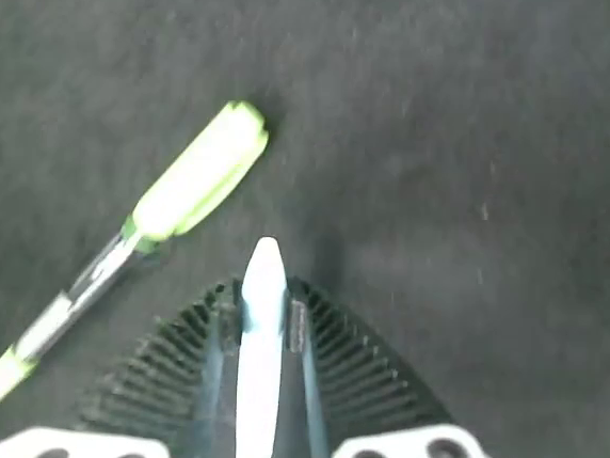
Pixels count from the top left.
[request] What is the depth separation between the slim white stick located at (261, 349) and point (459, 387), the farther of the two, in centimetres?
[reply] About 3.3 centimeters.
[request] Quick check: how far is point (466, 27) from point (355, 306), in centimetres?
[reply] About 8.1 centimeters.
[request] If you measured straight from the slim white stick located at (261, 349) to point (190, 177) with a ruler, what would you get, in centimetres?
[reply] About 4.9 centimeters.
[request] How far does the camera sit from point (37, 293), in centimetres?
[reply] About 15.0 centimeters.
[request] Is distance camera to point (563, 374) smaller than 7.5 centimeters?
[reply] No.
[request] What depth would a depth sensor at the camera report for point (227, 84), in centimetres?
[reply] About 11.7 centimeters.
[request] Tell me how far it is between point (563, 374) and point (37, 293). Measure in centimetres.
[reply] About 16.8 centimeters.
